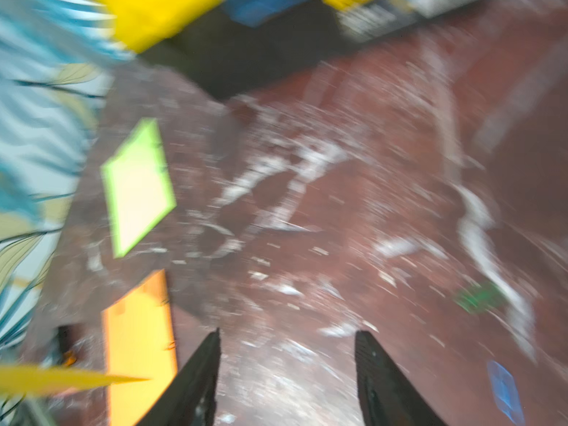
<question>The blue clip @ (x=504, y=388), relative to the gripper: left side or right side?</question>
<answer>right</answer>
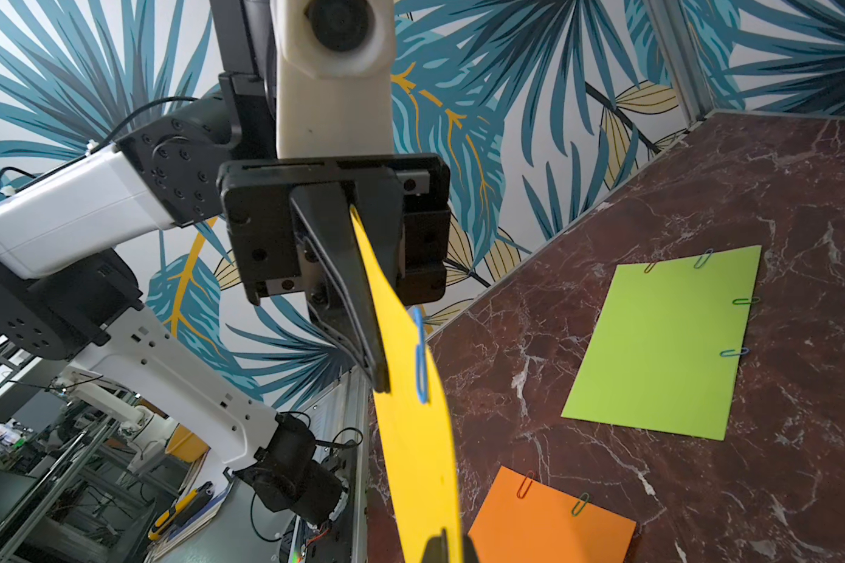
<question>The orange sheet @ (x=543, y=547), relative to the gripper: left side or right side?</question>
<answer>right</answer>
